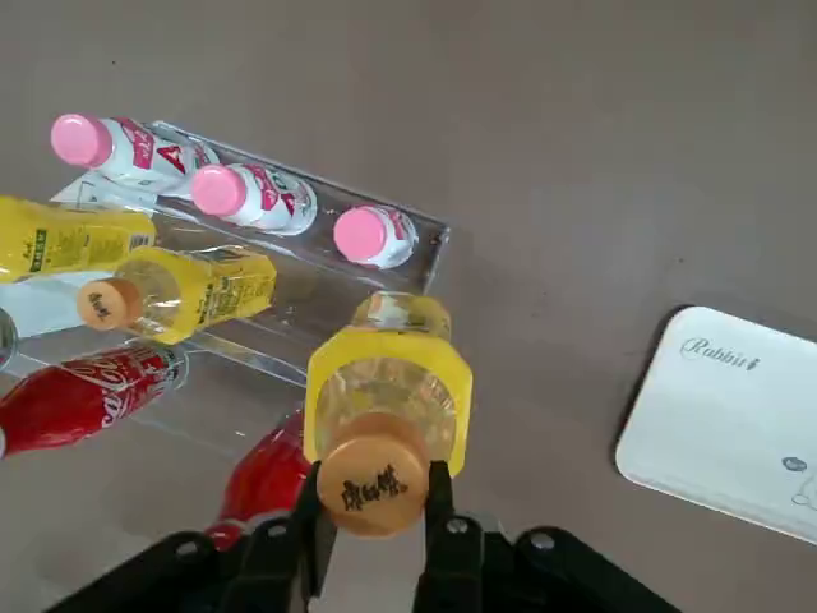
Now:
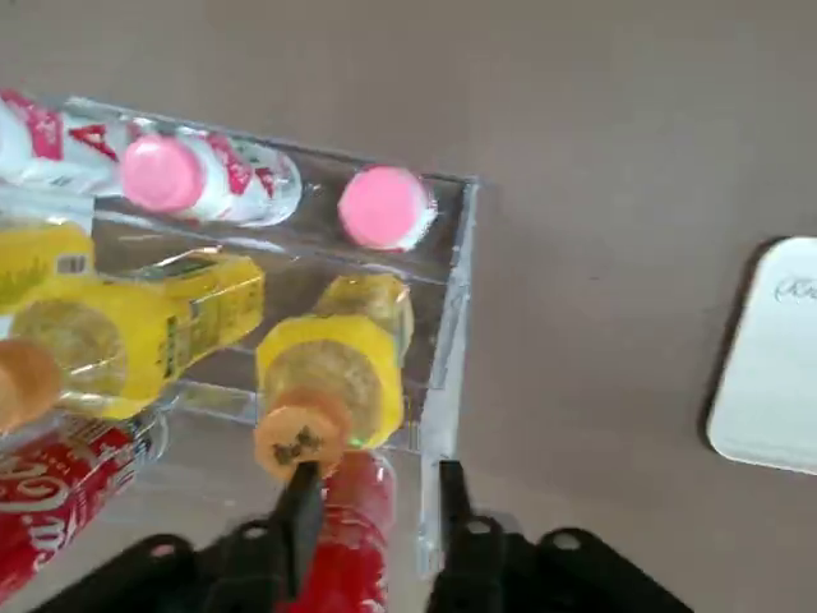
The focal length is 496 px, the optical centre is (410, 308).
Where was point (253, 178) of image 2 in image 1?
[279, 200]
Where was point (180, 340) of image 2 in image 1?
[212, 301]
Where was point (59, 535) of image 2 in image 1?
[117, 409]
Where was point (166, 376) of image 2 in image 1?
[200, 322]
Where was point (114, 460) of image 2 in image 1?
[153, 376]
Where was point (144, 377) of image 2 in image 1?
[187, 318]
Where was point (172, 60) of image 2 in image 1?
[236, 102]
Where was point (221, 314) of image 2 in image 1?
[241, 292]
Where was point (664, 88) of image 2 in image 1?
[607, 176]
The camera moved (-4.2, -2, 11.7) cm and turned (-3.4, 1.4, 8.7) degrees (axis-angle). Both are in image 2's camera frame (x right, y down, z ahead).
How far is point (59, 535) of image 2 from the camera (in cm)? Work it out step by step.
Match in image 1: (117, 409)
Lens distortion: small
Corrected for the turn = (117, 409) rotated by (3.4, -1.4, -8.7) degrees = (121, 424)
Shift in y = 424 − 535 = -111 px
Pixels from centre = 424 − 308 = 116 px
Depth = (focal length × move down − pixels from centre × move ahead) / shift = (496 × (-2) − 116 × 11.7) / (-111) = (-992 − 1357.2) / (-111) = -2349.2 / (-111) = 21.2 cm
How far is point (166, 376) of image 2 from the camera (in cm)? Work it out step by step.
Match in image 1: (200, 322)
Lens distortion: small
Corrected for the turn = (200, 322) rotated by (3.4, -1.4, -8.7) degrees = (188, 325)
Shift in y = 325 − 376 = -51 px
Pixels from centre = 325 − 308 = 17 px
Depth = (focal length × move down − pixels from centre × move ahead) / shift = (496 × (-2) − 17 × 11.7) / (-51) = (-992 − 198.9) / (-51) = -1190.9 / (-51) = 23.4 cm
